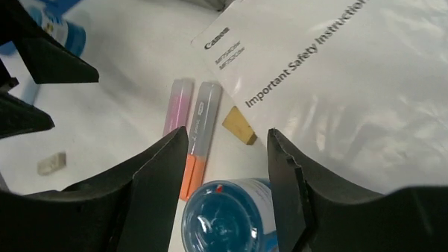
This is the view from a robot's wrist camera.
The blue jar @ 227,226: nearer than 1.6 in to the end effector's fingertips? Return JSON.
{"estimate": false}
